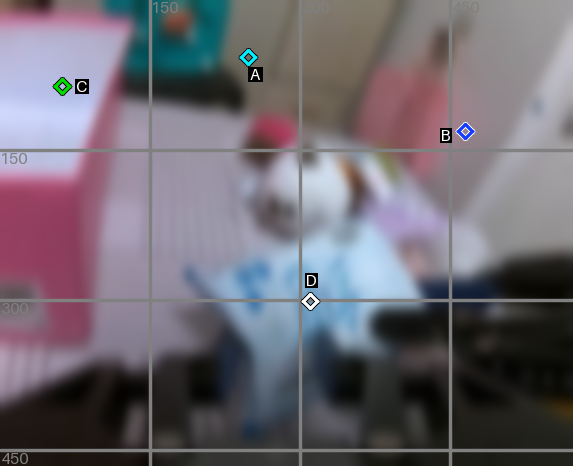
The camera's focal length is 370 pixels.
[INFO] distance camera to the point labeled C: 30.7 cm.
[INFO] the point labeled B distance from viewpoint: 82.5 cm.
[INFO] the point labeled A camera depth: 103.1 cm.
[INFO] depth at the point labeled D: 15.1 cm.
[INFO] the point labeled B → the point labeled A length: 65.7 cm.
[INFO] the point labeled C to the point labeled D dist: 33.5 cm.
